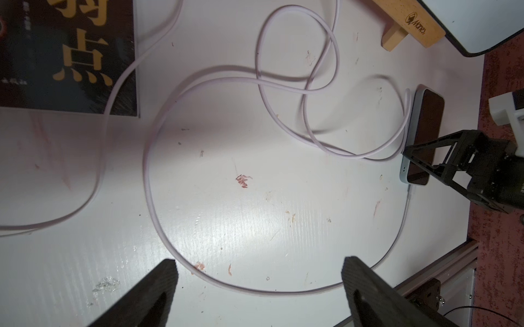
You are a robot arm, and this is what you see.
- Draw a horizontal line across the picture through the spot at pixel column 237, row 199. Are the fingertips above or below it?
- Below
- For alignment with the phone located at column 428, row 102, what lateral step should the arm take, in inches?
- Right 11.0 inches
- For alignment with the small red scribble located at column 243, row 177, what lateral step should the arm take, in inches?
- Left 0.7 inches
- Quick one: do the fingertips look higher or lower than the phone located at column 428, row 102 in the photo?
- Lower
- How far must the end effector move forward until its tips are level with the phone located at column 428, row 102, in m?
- 0.250 metres
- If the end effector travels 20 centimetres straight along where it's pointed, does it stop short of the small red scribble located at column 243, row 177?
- No
